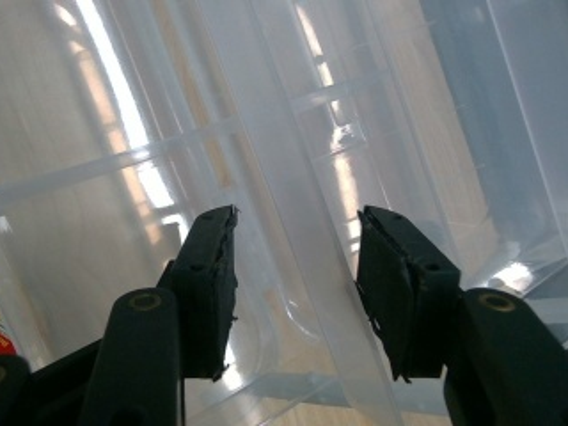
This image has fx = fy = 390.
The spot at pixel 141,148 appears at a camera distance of 0.253 m.
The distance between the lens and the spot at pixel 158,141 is 0.258 m.
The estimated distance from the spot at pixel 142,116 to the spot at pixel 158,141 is 0.019 m.
